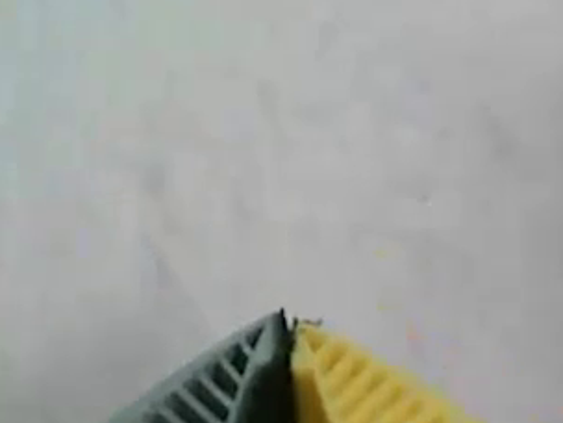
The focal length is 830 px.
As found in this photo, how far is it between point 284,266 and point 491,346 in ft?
0.160

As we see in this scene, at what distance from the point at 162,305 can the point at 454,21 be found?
0.102 meters

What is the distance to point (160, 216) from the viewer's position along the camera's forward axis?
0.657ft

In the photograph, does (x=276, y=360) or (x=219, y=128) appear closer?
(x=276, y=360)

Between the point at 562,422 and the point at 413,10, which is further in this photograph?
the point at 413,10

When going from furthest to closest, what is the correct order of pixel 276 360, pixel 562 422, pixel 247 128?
1. pixel 247 128
2. pixel 562 422
3. pixel 276 360

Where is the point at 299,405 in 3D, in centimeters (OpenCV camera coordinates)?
(0.3, 2.8, 12.1)

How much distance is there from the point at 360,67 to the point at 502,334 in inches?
3.00

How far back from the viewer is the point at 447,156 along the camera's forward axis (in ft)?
0.639

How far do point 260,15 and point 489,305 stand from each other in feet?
0.322

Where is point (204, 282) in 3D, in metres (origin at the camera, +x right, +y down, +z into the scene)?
(-0.017, 0.016, 0.191)

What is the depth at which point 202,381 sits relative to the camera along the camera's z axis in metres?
0.112

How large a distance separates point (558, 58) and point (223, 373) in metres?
0.129

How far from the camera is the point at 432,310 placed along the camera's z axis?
180 mm

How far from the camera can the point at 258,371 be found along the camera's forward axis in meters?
0.117

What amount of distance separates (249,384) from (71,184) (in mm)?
109

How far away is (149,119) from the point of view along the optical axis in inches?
8.37

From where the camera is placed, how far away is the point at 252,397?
0.112 meters

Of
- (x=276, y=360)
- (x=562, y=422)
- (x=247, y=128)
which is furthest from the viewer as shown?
(x=247, y=128)

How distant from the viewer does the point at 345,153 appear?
0.200 metres

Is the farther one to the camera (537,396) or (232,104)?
(232,104)

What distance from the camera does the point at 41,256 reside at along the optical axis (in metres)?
0.201

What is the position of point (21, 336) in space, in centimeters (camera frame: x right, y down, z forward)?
(-5.8, 2.8, 19.3)
